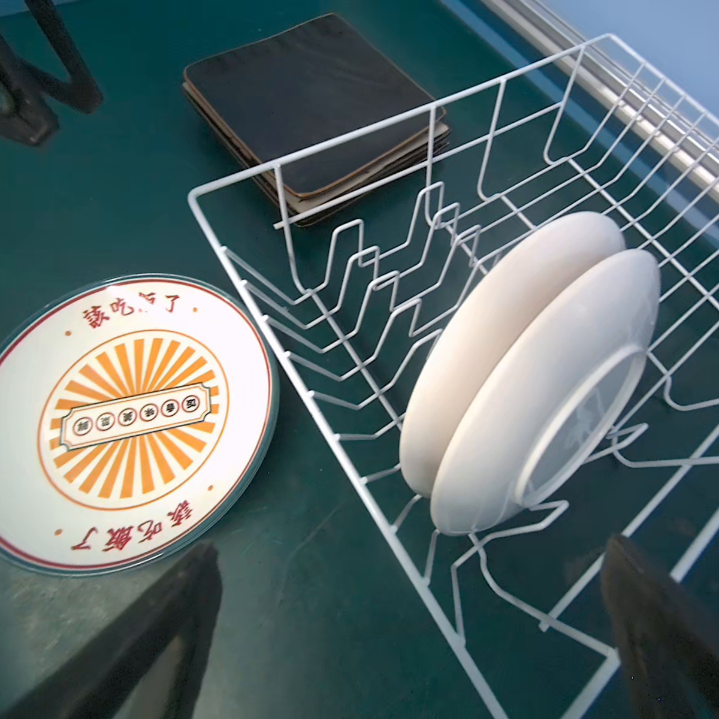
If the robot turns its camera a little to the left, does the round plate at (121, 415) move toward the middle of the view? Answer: Yes
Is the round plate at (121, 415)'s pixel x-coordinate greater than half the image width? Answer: No
